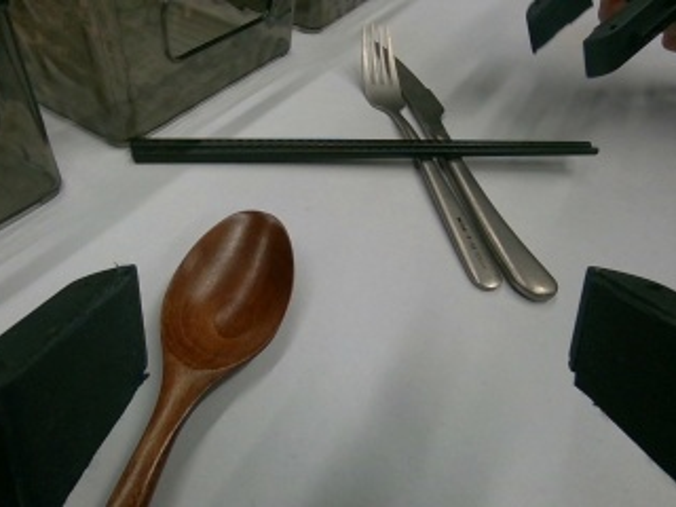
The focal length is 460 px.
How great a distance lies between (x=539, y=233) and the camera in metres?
0.225

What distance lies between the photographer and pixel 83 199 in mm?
193

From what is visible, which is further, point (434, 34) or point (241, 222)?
point (434, 34)

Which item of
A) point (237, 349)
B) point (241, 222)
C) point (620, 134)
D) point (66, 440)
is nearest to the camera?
point (66, 440)

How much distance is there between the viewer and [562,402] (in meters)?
0.166

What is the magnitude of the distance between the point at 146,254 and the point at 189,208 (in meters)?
0.031

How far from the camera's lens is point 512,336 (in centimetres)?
18.2

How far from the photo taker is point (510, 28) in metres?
0.392

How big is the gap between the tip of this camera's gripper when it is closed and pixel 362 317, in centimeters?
6.5

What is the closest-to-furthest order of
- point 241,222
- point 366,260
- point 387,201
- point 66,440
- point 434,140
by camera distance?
point 66,440 → point 241,222 → point 366,260 → point 387,201 → point 434,140

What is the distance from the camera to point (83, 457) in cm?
6.8

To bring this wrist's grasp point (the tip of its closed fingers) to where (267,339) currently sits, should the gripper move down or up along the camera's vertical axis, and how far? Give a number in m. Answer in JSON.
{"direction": "down", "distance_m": 0.021}

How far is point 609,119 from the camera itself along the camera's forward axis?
0.312 meters

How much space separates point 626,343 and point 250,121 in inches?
8.48

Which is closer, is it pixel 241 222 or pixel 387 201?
pixel 241 222

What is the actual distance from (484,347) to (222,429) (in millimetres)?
100

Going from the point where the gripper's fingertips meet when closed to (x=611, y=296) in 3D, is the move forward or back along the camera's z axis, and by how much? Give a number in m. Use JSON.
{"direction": "back", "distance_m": 0.036}

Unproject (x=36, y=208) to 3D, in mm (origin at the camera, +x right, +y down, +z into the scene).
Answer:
(-126, -19, 185)

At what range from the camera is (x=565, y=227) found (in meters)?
0.231

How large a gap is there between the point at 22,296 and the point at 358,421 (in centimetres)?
12.6

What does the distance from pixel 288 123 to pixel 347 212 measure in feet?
0.241

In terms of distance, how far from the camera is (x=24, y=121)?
164 mm

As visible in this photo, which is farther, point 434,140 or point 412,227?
point 434,140

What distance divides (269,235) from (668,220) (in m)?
0.214

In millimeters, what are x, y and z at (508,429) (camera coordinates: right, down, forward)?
(57, 59, 156)

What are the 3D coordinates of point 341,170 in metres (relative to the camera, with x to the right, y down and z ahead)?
(0.001, -0.042, 0.233)

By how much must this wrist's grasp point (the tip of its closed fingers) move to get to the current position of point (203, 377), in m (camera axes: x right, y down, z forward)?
(-0.045, 0.030, 0.024)
